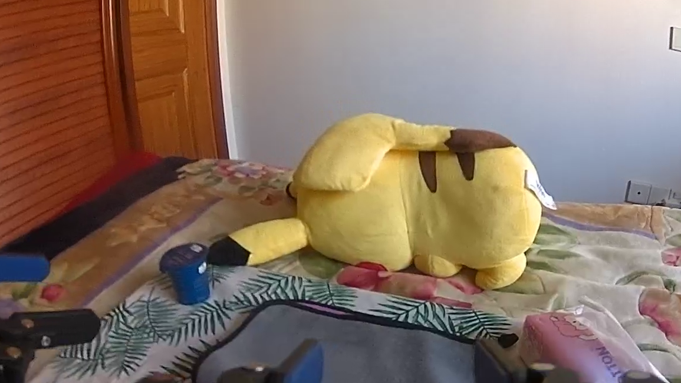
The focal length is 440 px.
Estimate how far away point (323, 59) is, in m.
1.64
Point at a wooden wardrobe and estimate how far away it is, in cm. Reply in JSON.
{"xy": [72, 46], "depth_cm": 65.2}
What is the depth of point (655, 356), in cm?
47.6
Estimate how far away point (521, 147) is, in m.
1.55
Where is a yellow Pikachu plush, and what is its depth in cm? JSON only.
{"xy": [390, 192], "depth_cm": 63.5}
